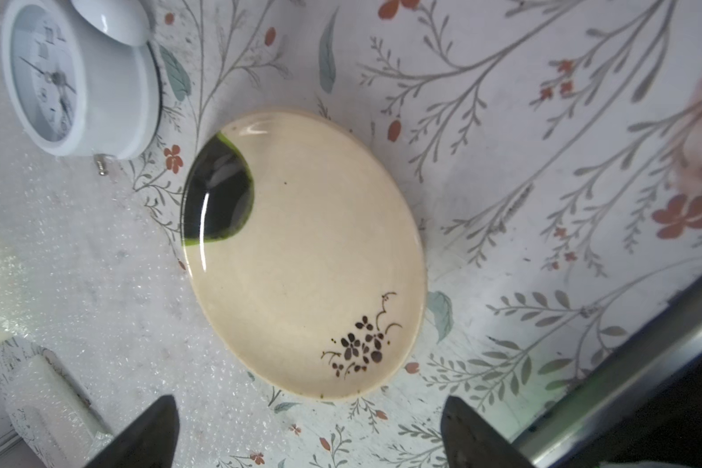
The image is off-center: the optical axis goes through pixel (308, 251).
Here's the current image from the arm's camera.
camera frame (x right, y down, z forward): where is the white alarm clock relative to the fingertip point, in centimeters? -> (-12.1, -14.0, 5.9)
